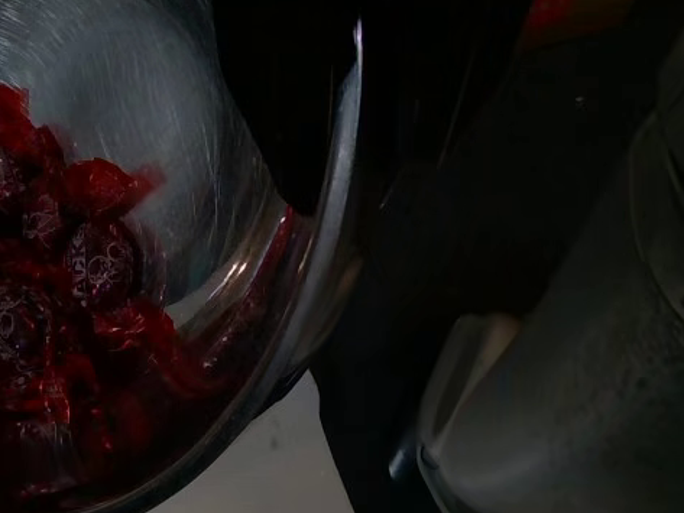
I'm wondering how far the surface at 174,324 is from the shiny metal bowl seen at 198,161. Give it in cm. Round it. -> Somewhere around 4 centimeters.
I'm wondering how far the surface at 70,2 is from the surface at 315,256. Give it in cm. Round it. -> Somewhere around 12 centimeters.
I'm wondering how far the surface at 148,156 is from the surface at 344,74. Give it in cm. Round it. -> Somewhere around 9 centimeters.
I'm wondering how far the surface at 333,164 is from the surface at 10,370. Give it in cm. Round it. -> Somewhere around 11 centimeters.
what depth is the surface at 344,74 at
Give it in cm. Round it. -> 7 centimeters from the camera.
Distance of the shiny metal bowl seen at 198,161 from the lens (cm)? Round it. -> About 14 centimeters from the camera.
